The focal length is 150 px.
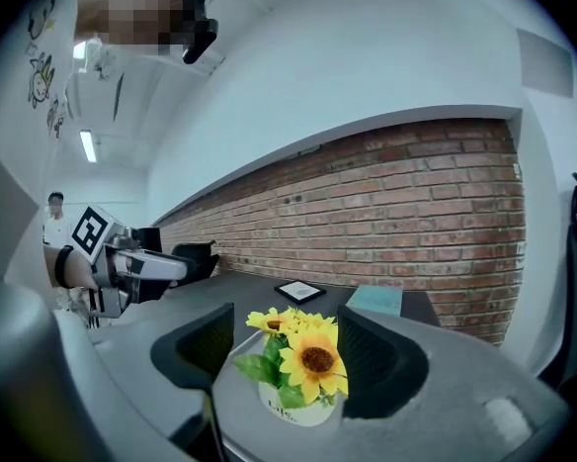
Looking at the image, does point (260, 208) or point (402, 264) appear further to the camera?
point (260, 208)

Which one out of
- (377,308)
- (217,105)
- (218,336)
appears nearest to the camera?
(218,336)

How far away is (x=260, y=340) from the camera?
32.1 cm

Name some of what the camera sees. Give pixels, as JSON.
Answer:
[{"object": "potted flower", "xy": [298, 377]}]

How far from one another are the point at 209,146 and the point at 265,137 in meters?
0.59

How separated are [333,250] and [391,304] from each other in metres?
0.33

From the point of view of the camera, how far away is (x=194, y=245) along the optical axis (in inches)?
35.12

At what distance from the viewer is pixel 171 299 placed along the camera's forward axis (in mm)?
580

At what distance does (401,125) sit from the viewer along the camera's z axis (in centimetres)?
45.4

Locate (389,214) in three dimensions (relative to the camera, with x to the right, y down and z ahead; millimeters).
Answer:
(398, -68, 525)

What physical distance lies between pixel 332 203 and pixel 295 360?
0.62 m

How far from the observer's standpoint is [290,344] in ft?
0.47

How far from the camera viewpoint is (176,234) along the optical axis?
6.153 feet

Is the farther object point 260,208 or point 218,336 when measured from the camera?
point 260,208

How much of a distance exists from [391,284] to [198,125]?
6.025 feet

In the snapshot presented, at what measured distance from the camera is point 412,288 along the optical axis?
0.48m

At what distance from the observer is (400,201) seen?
0.50 metres

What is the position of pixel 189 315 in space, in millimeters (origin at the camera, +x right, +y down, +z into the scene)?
(-382, 323, 462)
